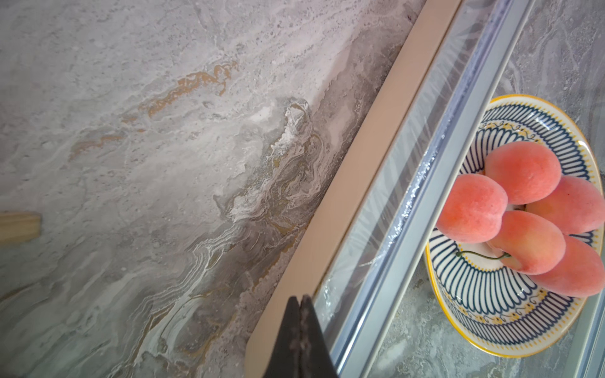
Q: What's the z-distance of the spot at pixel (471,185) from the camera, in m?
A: roughly 0.155 meters
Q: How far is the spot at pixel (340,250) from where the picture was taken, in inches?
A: roughly 4.5 inches
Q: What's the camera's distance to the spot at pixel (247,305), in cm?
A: roughly 16.0 centimeters
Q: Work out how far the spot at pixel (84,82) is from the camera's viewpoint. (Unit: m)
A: roughly 0.137 meters
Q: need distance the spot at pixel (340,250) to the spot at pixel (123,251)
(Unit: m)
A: roughly 0.142 meters
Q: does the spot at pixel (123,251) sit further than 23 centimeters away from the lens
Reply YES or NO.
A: NO
